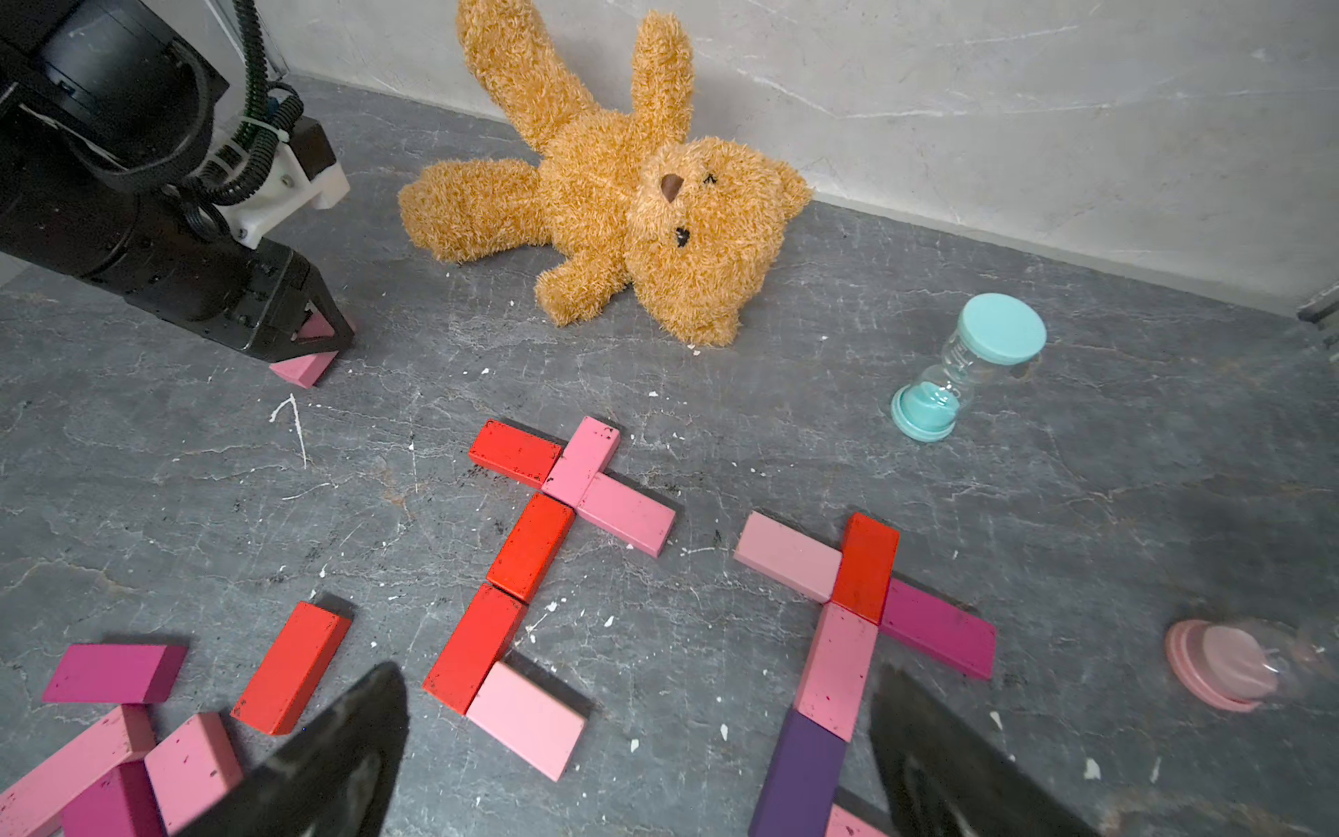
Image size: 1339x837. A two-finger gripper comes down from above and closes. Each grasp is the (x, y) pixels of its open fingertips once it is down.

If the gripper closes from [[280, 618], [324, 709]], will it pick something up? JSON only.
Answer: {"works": true}

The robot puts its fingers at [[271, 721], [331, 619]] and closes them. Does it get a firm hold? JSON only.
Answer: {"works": false, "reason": "too_narrow"}

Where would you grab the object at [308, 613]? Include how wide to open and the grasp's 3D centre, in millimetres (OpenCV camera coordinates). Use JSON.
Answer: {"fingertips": [[264, 649], [335, 683]], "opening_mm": 52, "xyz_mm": [-205, 137, 279]}

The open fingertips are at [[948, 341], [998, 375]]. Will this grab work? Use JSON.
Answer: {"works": false, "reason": "too_narrow"}

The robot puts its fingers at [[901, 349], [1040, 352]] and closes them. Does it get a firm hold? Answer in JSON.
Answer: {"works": true}

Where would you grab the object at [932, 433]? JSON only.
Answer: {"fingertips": [[926, 325], [1023, 393]]}

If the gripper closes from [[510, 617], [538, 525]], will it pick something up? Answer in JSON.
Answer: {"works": false, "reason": "too_narrow"}

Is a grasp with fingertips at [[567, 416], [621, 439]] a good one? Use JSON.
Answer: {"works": false, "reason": "off_balance"}

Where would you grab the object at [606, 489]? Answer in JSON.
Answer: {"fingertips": [[497, 543], [576, 555]]}

